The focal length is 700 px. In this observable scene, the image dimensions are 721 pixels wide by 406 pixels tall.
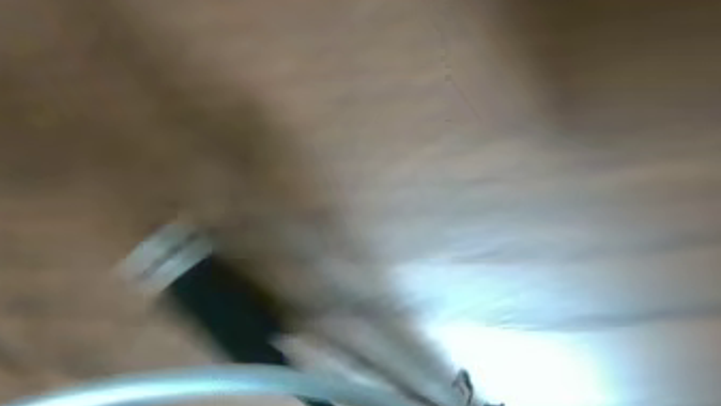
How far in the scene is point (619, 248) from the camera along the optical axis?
0.136 meters

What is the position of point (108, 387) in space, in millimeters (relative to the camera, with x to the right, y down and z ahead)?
(-65, 48, 187)

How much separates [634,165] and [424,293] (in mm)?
52

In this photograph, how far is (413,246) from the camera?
150 mm

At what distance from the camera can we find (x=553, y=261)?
0.462ft

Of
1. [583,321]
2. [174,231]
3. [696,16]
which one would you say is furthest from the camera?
[174,231]

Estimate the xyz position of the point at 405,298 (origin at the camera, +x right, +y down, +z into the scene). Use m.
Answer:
(0.010, 0.021, 0.154)

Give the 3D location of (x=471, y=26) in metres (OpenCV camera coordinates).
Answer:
(0.022, -0.034, 0.133)

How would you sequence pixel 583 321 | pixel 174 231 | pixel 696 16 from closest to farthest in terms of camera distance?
pixel 696 16, pixel 583 321, pixel 174 231

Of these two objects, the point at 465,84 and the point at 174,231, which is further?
the point at 174,231

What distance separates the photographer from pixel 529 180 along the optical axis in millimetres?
138

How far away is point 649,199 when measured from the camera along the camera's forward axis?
13.1 centimetres

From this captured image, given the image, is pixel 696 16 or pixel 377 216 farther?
pixel 377 216

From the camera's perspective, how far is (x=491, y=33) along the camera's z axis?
132mm

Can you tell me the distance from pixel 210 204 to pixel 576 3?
3.53 inches

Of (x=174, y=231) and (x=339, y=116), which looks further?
(x=174, y=231)

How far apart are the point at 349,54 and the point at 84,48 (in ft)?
0.198

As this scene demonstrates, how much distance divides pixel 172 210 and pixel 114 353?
0.045m

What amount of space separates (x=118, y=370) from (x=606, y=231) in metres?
0.127

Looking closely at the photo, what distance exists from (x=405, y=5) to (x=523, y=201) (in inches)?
1.78

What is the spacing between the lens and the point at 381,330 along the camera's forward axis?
0.518 ft

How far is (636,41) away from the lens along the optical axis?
0.407ft

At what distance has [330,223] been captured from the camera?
0.154 metres
